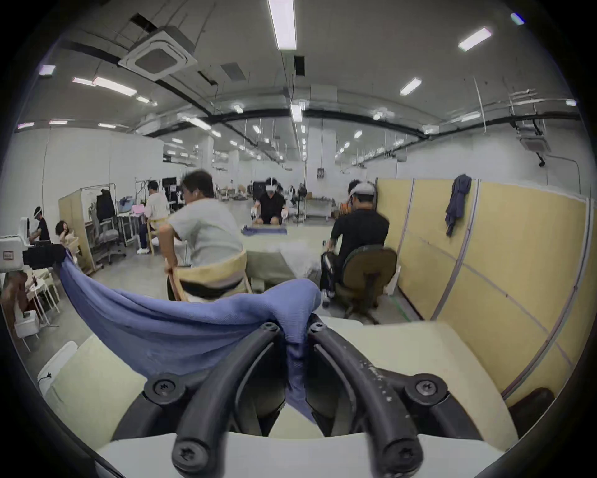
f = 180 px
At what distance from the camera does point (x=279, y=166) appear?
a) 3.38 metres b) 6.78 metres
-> b)
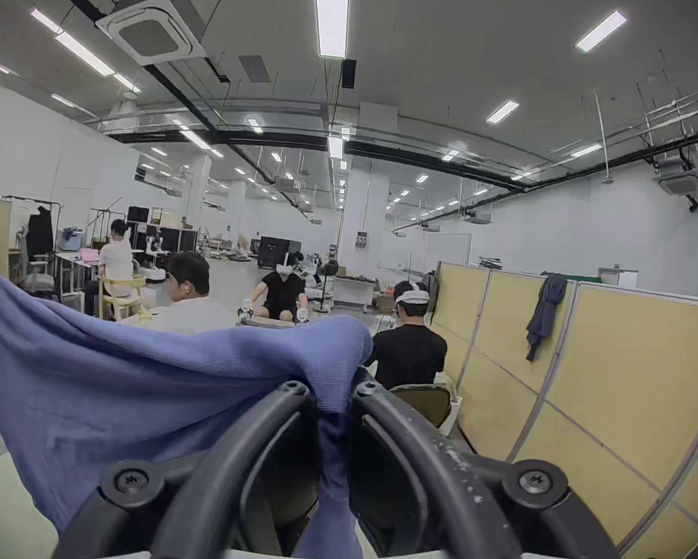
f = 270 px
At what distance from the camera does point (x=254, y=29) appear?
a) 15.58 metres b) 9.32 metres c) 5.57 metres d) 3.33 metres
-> d)
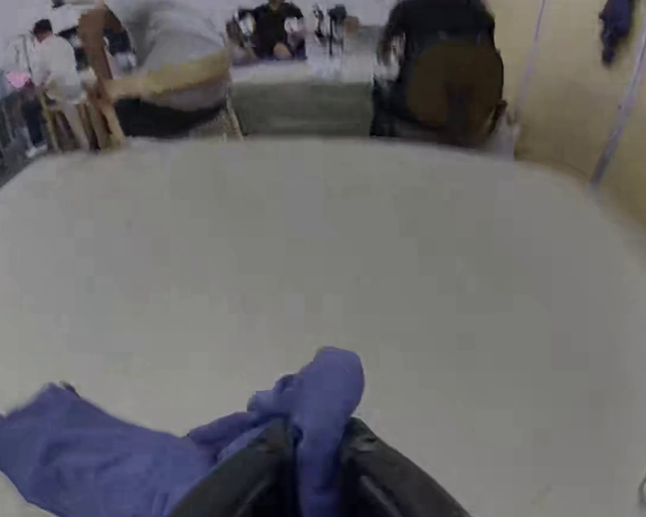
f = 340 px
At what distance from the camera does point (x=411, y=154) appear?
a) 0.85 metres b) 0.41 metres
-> a)
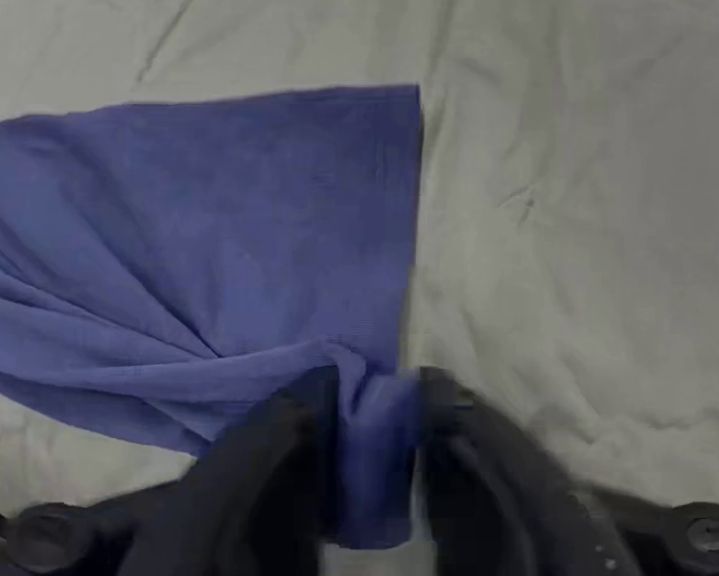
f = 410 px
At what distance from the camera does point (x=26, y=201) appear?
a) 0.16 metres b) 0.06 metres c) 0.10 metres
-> a)
